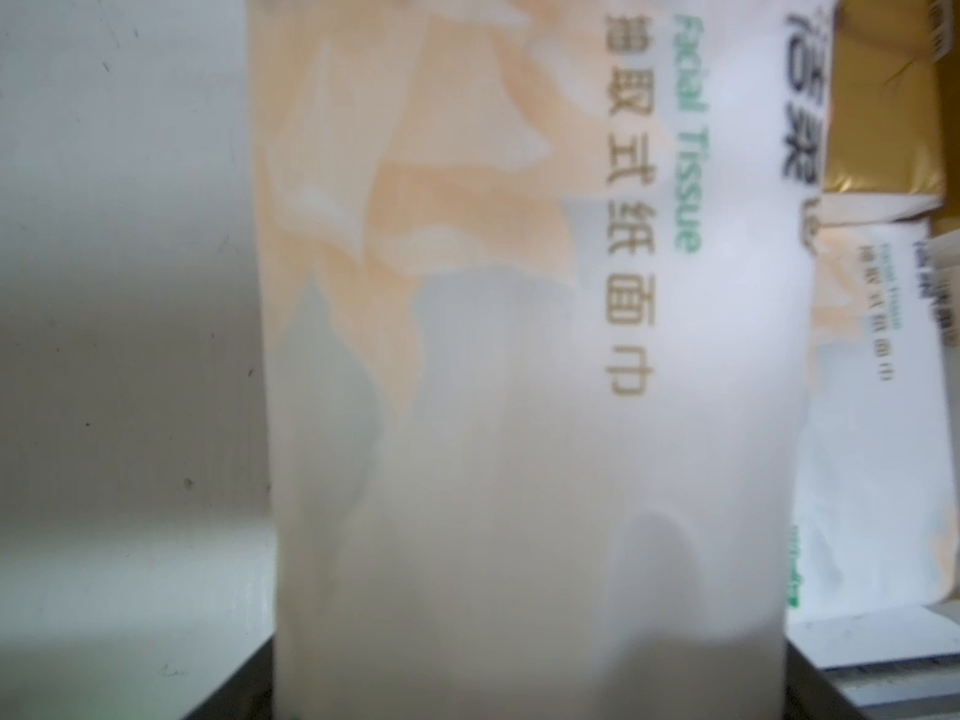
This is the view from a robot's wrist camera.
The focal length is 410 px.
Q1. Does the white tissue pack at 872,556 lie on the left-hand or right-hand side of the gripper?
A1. Right.

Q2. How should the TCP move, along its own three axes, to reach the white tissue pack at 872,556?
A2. 121 mm right, 36 mm down, 37 mm forward.

